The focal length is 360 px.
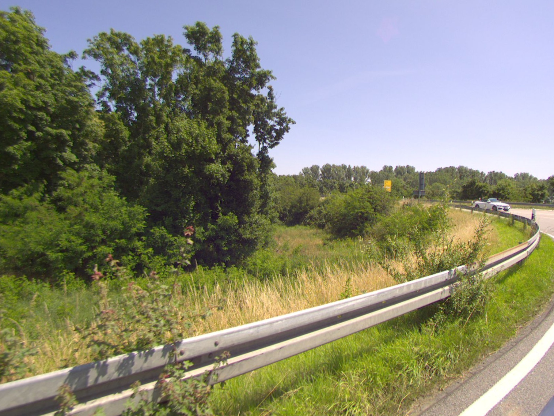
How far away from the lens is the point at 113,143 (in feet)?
89.7

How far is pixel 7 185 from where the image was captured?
25.6m

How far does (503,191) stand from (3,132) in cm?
7958

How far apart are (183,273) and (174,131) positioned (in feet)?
29.2

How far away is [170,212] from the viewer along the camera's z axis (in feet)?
79.3

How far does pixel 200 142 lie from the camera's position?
2309cm

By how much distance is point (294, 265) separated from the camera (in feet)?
90.8

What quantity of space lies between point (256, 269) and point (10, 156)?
1722 centimetres

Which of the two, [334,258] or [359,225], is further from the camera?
[359,225]

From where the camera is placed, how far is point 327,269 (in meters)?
25.6

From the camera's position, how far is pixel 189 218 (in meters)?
24.2

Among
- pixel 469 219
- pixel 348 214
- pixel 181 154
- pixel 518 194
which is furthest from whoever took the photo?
pixel 518 194

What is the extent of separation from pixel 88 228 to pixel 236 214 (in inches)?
370

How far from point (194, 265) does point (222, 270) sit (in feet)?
6.67

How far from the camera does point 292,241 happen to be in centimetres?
4491

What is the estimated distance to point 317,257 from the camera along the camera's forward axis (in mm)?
30508

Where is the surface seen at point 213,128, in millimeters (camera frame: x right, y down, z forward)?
(-4412, -5267, 25193)

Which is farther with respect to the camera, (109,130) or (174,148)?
(109,130)

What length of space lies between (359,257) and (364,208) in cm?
1538

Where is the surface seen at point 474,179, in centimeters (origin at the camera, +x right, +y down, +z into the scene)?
(4328, -602, 7812)

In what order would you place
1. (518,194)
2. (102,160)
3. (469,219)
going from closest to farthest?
(469,219)
(102,160)
(518,194)

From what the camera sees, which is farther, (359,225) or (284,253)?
(359,225)

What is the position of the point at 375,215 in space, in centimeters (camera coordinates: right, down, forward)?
(1189, 85, 4324)
